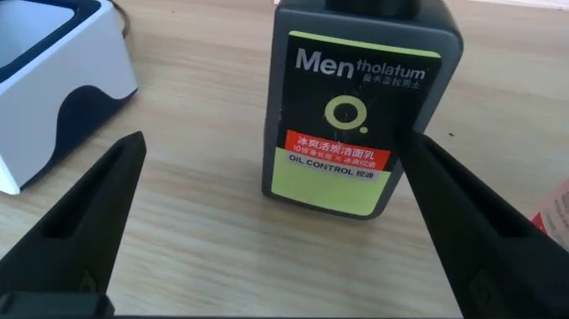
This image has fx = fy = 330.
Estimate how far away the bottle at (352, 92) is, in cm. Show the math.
Actual span ≈ 6.4 cm
Edges: (269, 85), (438, 101)
Span in pixels = √((438 − 269)² + (101 − 85)²) = 170 px
Distance from the camera = focal length × actual span ÷ span in pixels = 330 × 6.4 ÷ 170 = 12.4 cm
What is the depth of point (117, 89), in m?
0.211
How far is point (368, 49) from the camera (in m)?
0.115
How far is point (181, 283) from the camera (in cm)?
16.1
